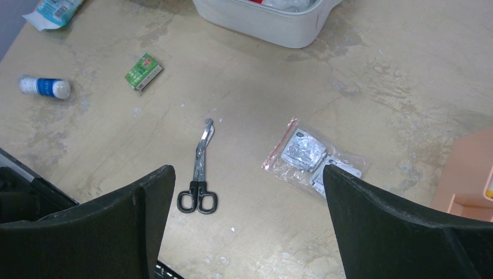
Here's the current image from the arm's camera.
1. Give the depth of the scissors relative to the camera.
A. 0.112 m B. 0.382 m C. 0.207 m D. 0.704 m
B. 0.382 m
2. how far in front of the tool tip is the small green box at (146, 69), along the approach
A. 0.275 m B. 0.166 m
A. 0.275 m
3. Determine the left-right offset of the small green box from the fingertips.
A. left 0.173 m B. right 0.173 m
A. left 0.173 m
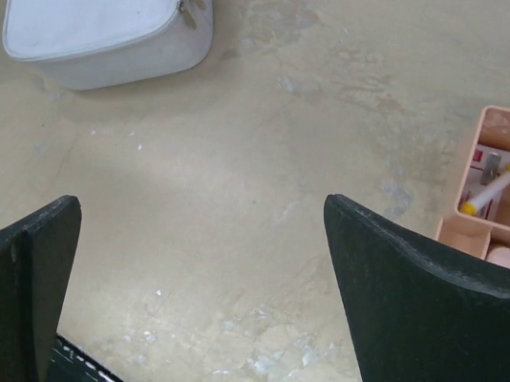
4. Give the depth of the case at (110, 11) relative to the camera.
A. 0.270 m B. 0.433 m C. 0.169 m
B. 0.433 m
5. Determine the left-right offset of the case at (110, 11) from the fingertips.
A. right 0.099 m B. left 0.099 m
B. left 0.099 m
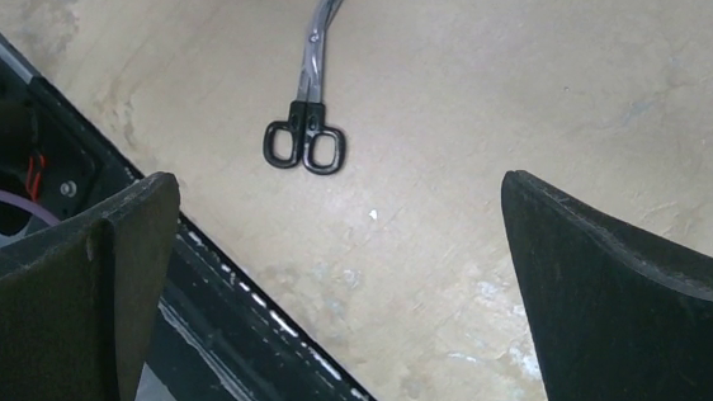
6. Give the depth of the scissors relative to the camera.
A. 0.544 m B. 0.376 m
B. 0.376 m
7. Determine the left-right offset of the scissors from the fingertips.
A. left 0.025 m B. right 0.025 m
A. left 0.025 m
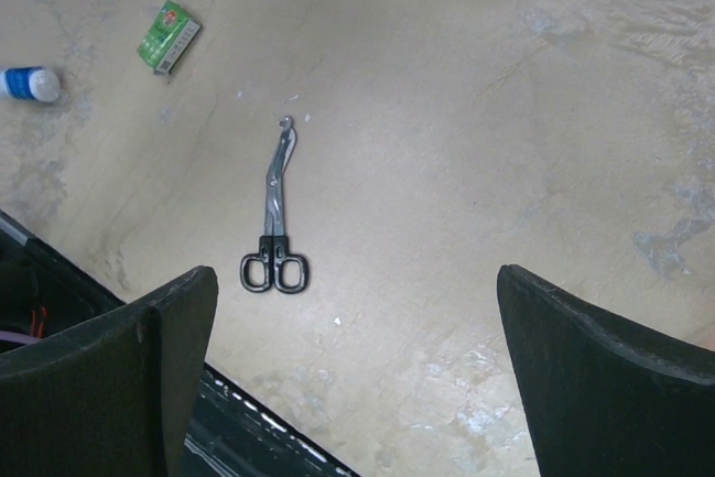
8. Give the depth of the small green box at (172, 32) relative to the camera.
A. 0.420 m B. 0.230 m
A. 0.420 m
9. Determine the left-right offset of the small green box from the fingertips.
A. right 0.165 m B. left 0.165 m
B. left 0.165 m
